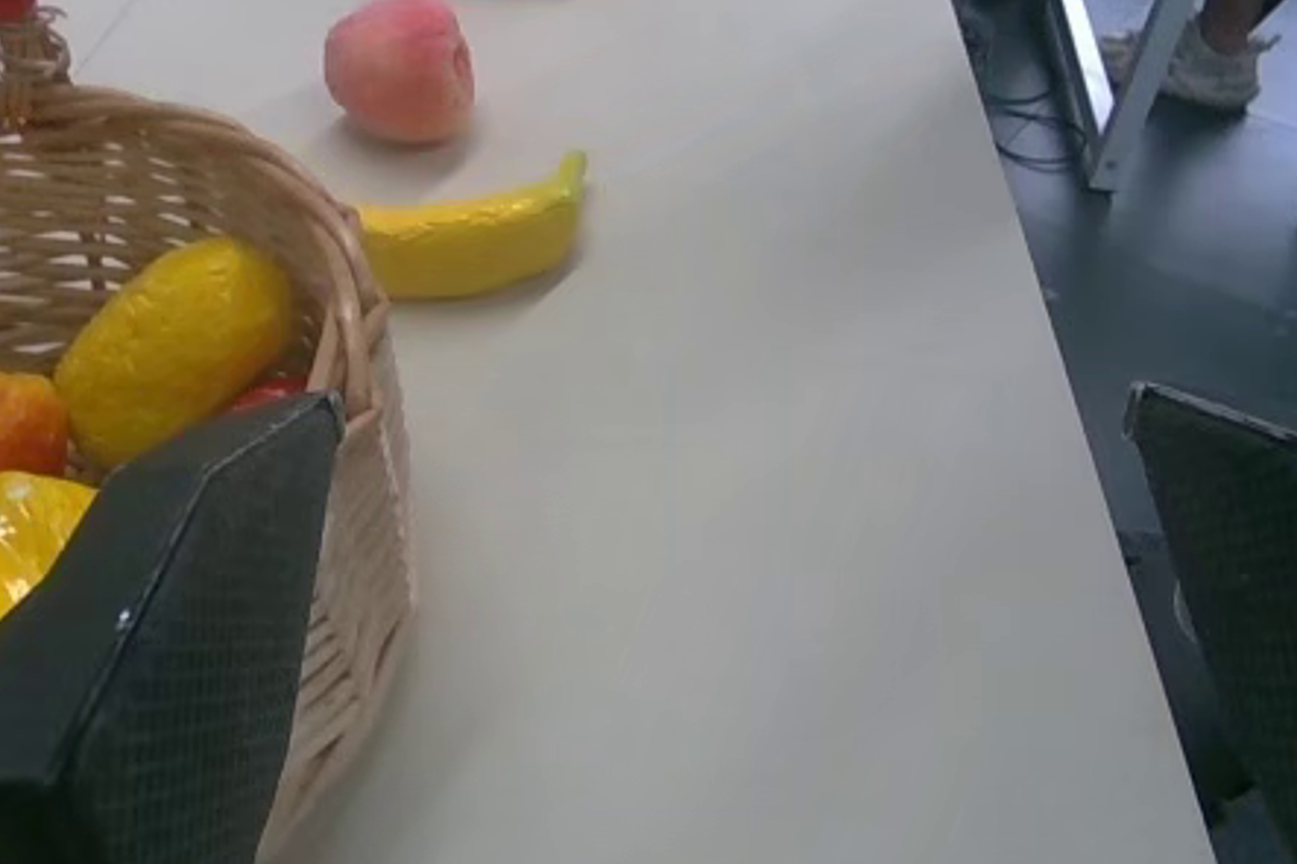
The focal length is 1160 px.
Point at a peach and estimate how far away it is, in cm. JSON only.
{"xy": [402, 77], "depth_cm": 43.8}
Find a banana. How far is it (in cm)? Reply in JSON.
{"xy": [478, 244], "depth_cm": 38.2}
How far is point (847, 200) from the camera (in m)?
0.45
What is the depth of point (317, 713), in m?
0.23
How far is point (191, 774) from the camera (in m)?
0.07
